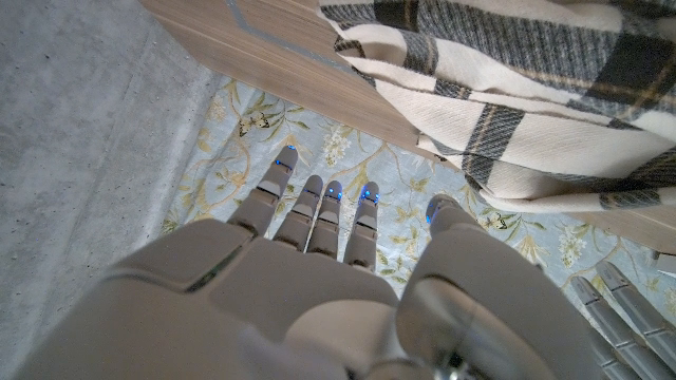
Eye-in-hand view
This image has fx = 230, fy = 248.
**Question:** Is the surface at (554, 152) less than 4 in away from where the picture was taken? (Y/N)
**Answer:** N

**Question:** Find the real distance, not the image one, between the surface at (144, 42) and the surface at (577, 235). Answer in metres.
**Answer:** 1.095 m

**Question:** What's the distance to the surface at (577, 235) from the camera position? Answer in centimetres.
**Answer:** 63.1 cm

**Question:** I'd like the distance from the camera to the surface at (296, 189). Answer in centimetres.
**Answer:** 62.2 cm

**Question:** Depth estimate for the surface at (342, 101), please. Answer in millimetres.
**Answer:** 490 mm

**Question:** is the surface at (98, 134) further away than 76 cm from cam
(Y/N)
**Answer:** N

